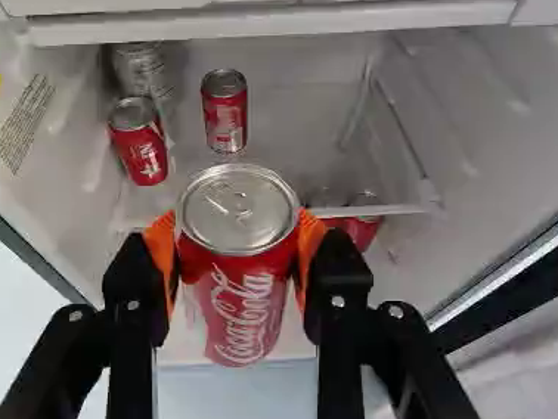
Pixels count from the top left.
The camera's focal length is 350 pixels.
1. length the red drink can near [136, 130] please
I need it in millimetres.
Around 109 millimetres, longest side.
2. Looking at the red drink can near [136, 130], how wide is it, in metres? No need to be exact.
roughly 0.05 metres
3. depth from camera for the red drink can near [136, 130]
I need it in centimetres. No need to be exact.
The red drink can near [136, 130] sits about 39 centimetres away.
